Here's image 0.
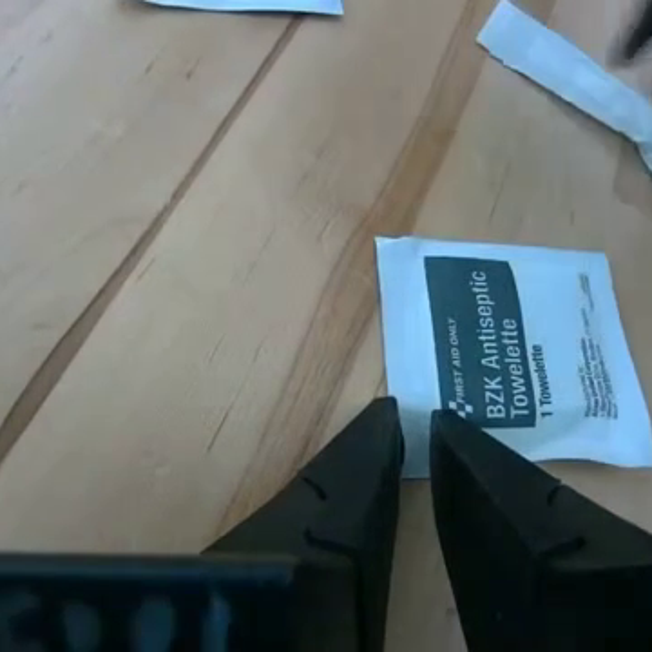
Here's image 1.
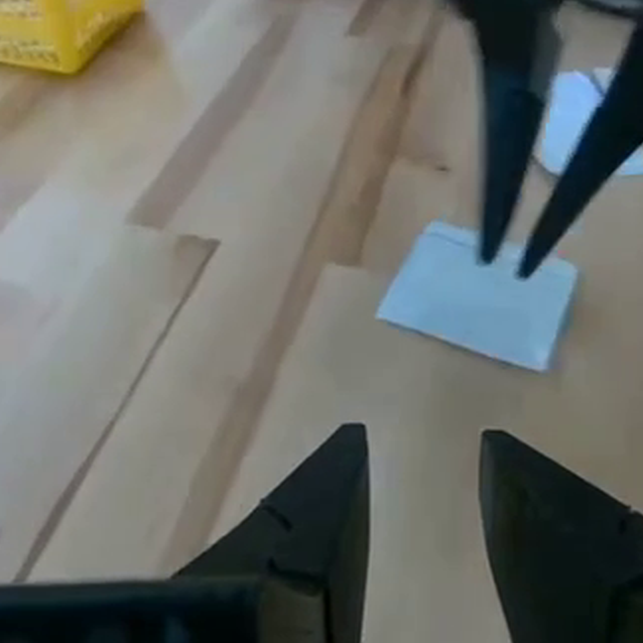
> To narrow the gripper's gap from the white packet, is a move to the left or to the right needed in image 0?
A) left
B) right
B
